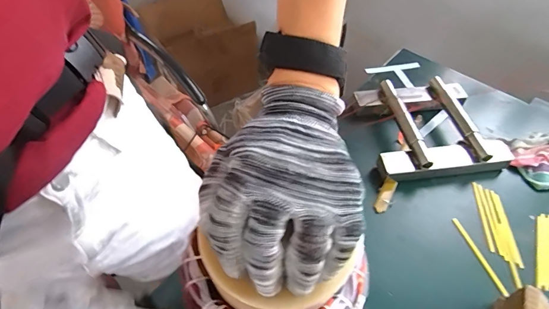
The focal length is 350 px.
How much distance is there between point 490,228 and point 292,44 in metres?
0.401

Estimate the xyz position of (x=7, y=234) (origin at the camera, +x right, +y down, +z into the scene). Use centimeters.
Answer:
(-23.1, 6.9, 30.6)

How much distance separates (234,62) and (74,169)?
48.80 inches

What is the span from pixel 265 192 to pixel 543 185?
1.695ft

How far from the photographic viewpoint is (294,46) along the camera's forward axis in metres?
0.250

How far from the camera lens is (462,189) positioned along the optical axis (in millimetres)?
522

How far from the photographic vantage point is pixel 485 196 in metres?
0.506

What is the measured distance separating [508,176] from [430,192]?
134mm

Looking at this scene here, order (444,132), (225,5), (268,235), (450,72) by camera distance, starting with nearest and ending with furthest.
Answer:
(268,235), (444,132), (450,72), (225,5)

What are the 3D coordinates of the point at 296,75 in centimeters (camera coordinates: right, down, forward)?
(1.6, -5.6, 24.8)

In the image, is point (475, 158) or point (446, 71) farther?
point (446, 71)

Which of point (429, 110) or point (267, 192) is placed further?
point (429, 110)

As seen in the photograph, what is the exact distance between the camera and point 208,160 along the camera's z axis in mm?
782

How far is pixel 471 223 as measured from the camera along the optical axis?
48.2 centimetres

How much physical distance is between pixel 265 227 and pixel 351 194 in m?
0.057

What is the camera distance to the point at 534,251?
463mm

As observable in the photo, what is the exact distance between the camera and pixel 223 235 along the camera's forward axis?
0.196 m

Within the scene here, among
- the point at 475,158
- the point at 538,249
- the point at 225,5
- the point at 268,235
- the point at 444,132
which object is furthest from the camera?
the point at 225,5

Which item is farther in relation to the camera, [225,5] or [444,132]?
[225,5]

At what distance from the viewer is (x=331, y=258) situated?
0.210m

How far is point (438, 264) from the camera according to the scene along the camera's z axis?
17.96 inches

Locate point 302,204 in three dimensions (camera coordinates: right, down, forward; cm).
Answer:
(1.6, 2.7, 19.5)
